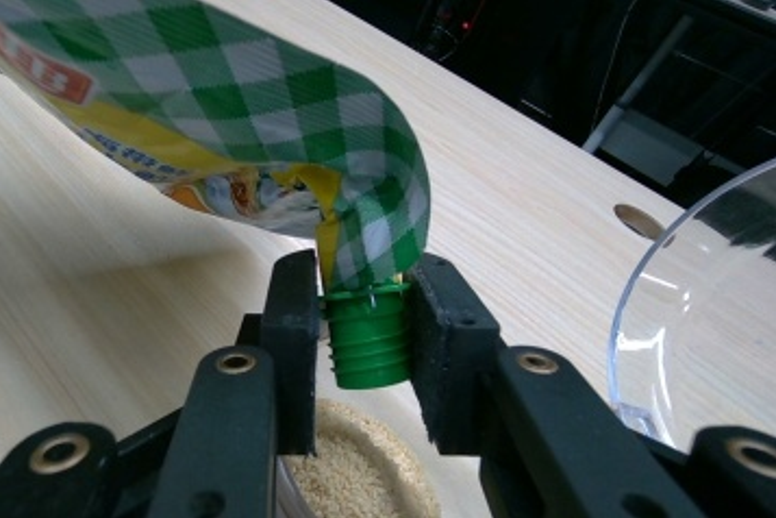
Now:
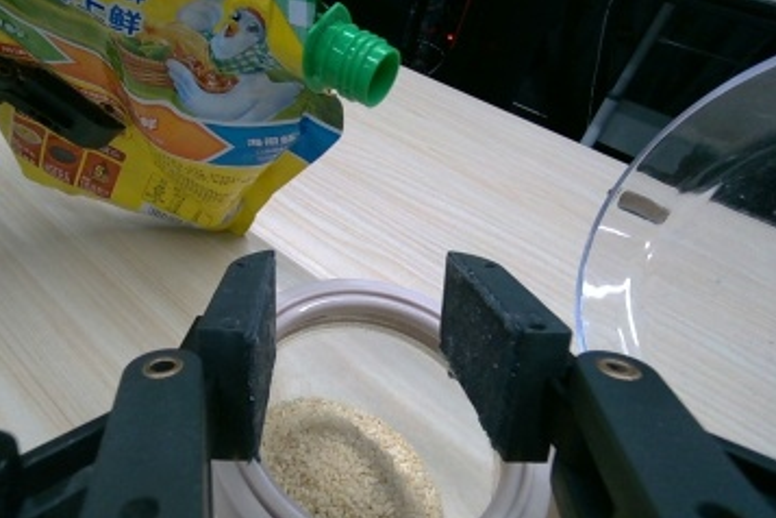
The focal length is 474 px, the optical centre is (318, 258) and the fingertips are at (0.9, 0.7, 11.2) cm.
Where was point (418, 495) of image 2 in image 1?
[420, 505]
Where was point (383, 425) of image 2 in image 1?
[389, 431]
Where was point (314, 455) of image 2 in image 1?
[325, 462]
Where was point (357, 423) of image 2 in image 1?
[365, 428]
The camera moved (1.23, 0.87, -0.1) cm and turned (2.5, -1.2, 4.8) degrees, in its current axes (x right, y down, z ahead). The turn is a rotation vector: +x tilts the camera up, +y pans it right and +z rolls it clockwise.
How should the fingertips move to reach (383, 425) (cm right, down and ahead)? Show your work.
Same point in image 1: (389, 431)
Lens distortion: small
Without the rotation = (389, 431) rotated by (-2.5, 1.2, -4.8) degrees = (416, 448)
Disparity in x = 416 - 383 = 33 px
Pixels from centre = 416 - 318 = 98 px
Depth = (focal length * move right - pixels from centre * move ahead) / disparity = (474 * 1.23 - 98 * (-0.1)) / 33 = (583.02 - (-9.8)) / 33 = 592.82 / 33 = 18.0 cm
Right of the camera = (x - centre x) * depth / focal length = (383 - 318) * 18.0 / 474 = 2.5 cm
Down from the camera = (y - centre y) * depth / focal length = (425 - 258) * 18.0 / 474 = 6.3 cm
Offset = (right, down, depth) - fingertips = (2.5, 6.3, 18.0) - (0.9, 0.7, 11.2) = (1.6, 5.6, 6.8) cm
Between the fingers? no
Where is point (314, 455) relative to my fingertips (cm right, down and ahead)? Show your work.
Same point in image 1: (325, 462)
Lens distortion: small
Without the rotation = (325, 462) rotated by (-2.5, 1.2, -4.8) degrees = (353, 485)
Disparity in x = 353 - 314 = 39 px
Pixels from centre = 353 - 318 = 35 px
Depth = (focal length * move right - pixels from centre * move ahead) / disparity = (474 * 1.23 - 35 * (-0.1)) / 39 = (583.02 - (-3.5)) / 39 = 586.52 / 39 = 15.0 cm
Right of the camera = (x - centre x) * depth / focal length = (314 - 318) * 15.0 / 474 = -0.1 cm
Down from the camera = (y - centre y) * depth / focal length = (455 - 258) * 15.0 / 474 = 6.2 cm
Offset = (right, down, depth) - fingertips = (-0.1, 6.2, 15.0) - (0.9, 0.7, 11.2) = (-1.0, 5.5, 3.8) cm
Between the fingers? no
